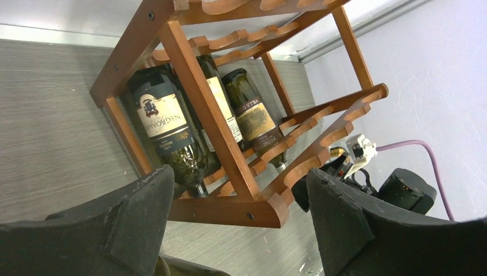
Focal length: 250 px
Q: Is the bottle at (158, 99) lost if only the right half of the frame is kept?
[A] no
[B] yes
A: B
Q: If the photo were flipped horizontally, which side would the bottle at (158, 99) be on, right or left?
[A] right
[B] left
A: A
